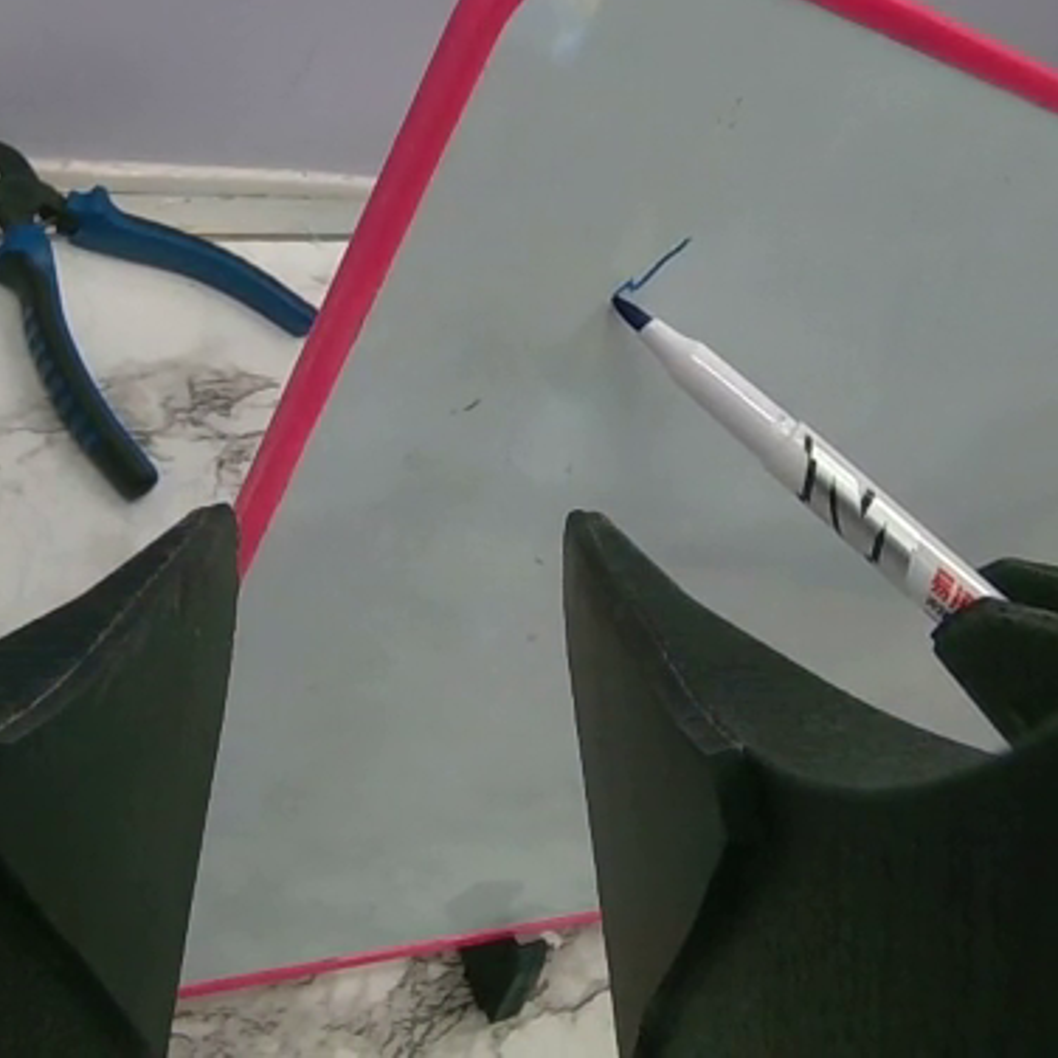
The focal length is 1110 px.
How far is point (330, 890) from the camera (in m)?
0.296
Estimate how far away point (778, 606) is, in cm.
27.7
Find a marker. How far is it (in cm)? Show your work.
Position in the image: (873, 524)
Edge pixels: (615, 300), (966, 604)
Size in the image = √((966 − 615)² + (604 − 300)²) = 464 px
True size ≈ 7.3 cm
Distance from the camera = focal length × true size ÷ size in the image = 1110 × 7.3 ÷ 464 = 17.5 cm
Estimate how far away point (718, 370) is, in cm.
18.0
